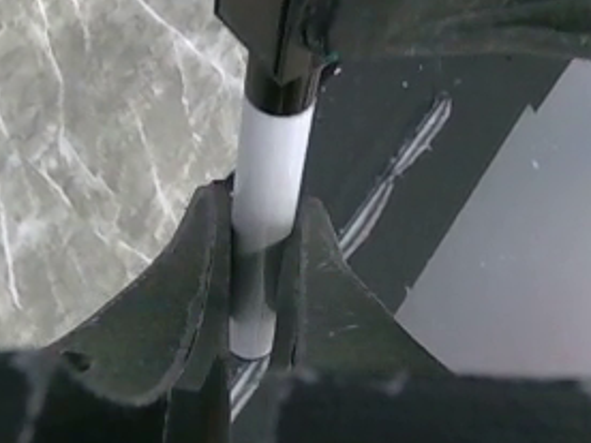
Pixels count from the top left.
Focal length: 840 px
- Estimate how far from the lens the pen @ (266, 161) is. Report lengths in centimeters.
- 11.3 cm.
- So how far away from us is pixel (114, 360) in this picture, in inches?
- 3.1 in.
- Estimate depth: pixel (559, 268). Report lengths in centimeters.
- 53.3 cm.
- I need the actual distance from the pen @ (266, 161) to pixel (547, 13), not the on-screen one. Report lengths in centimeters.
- 4.1 cm.
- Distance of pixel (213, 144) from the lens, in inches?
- 14.8 in.
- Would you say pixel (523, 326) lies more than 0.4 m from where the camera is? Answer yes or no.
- Yes.
